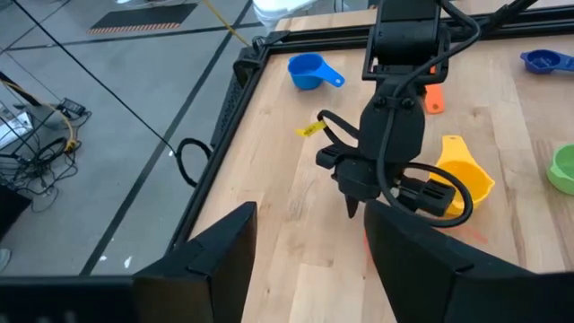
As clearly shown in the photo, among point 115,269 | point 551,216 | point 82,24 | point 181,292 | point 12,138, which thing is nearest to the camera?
point 181,292

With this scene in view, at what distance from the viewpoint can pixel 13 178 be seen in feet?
7.300

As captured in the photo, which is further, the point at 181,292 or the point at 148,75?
the point at 148,75

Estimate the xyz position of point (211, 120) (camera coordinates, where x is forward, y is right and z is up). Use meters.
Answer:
(2.120, -0.570, 0.319)

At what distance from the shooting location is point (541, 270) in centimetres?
35.7

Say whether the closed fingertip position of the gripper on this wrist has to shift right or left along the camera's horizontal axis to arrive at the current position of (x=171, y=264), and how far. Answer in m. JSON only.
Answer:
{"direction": "left", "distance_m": 0.035}

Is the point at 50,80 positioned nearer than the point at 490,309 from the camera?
No

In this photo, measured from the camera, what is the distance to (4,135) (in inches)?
96.66

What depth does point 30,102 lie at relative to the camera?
2632 millimetres

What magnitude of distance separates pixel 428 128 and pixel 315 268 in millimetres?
322

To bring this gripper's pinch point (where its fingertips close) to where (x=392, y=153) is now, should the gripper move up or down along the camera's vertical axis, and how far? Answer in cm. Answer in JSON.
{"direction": "up", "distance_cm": 2.9}

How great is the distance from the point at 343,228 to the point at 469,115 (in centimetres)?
31.3

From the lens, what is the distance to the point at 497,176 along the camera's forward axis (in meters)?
0.442

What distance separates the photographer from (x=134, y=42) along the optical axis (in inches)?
126.08

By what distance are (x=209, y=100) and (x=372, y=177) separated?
83.99 inches

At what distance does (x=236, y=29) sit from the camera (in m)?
2.782

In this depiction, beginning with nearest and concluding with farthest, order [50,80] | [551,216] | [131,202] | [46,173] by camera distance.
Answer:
[551,216] < [131,202] < [46,173] < [50,80]

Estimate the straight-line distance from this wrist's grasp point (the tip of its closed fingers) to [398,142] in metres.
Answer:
0.189

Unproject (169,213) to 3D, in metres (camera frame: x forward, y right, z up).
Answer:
(1.726, -0.712, -0.291)

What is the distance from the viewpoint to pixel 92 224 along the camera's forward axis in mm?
1827

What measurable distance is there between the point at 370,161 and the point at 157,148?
2070 millimetres

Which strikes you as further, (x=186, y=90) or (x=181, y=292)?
(x=186, y=90)

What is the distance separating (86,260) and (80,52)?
287.3 centimetres

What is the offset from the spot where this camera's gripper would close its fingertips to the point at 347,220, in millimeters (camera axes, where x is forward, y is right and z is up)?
(351, 82, -70)

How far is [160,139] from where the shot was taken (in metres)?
2.151

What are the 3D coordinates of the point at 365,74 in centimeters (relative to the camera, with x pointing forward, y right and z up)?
(31.0, 8.2, 9.6)

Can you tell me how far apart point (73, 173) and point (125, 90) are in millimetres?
910
